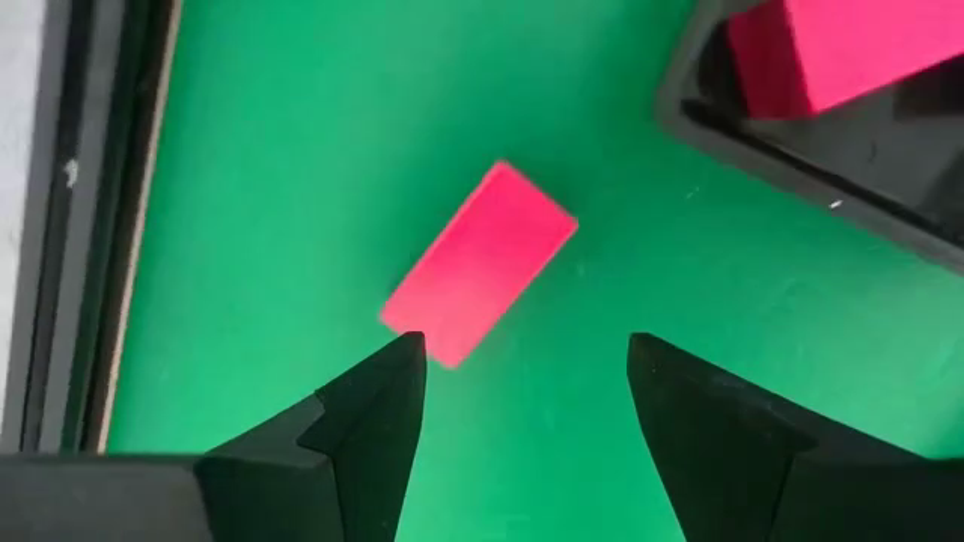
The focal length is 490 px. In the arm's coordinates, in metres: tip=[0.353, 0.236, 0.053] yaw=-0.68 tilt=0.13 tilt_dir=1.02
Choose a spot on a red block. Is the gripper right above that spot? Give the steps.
Red block: at (821, 50)
Spot straight below the gripper: (517, 285)
Gap right in the image ≈ 0.071 m
Gap up in the image ≈ 0.069 m
Image right, in the arm's axes = (cos(yaw), sin(yaw)) = (cos(-0.68), sin(-0.68)) = (0.778, -0.629)
Image up, in the arm's axes = (-sin(yaw), cos(yaw)) = (0.629, 0.778)
Move = gap right × image right + gap up × image up = 0.071 × (0.778, -0.629) + 0.069 × (0.629, 0.778) = (0.099, 0.009) m
Target = tip + move = (0.353, 0.236) + (0.099, 0.009) = (0.452, 0.245) m
Distance to move = √(0.099² + 0.009²) = 0.099 m
Lined up (within 0.02 m)? 0.099 ≥ 0.02, so no
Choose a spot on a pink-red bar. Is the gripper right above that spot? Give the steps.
Pink-red bar: at (509, 228)
Spot straight below the gripper: (517, 285)
Gap right in the image ≈ -0.004 m
Gap up in the image ≈ 0.024 m
Image right, in the arm's axes = (cos(yaw), sin(yaw)) = (cos(-0.68), sin(-0.68)) = (0.778, -0.629)
Image up, in the arm's axes = (-sin(yaw), cos(yaw)) = (0.629, 0.778)
Move = gap right × image right + gap up × image up = -0.004 × (0.778, -0.629) + 0.024 × (0.629, 0.778) = (0.012, 0.021) m
Target = tip + move = (0.353, 0.236) + (0.012, 0.021) = (0.365, 0.257) m
Distance to move = √(0.012² + 0.021²) = 0.024 m
Lined up (within 0.02 m)? 0.024 ≥ 0.02, so no
